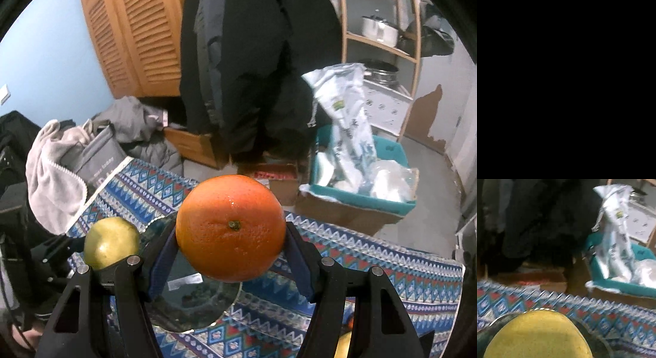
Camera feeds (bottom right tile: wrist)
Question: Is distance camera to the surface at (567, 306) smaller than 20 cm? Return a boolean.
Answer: false

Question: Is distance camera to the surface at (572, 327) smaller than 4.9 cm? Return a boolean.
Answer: false

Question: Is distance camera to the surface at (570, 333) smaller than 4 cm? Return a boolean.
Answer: false

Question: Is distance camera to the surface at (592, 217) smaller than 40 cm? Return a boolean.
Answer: false

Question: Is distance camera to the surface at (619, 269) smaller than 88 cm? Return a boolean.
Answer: true

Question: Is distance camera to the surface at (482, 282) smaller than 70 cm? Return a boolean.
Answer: true

